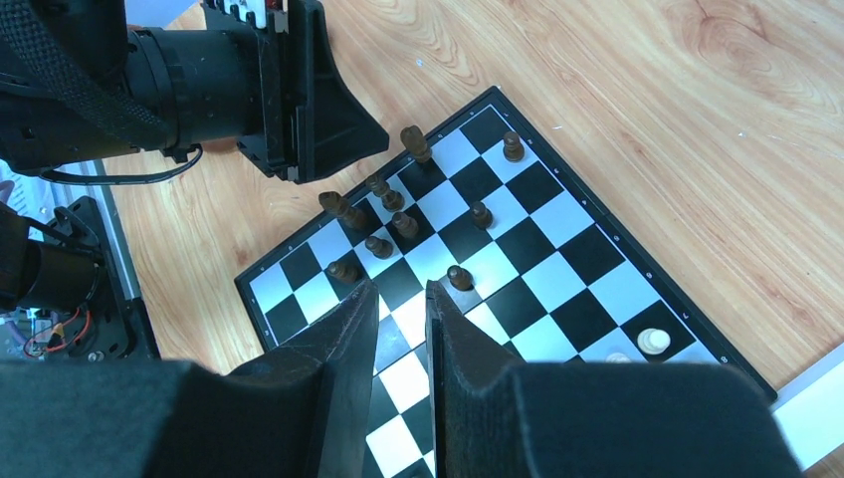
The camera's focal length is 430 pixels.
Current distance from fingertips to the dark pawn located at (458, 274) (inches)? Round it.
about 6 in
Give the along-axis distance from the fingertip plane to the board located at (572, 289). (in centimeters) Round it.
about 8 cm
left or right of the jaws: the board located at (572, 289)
right
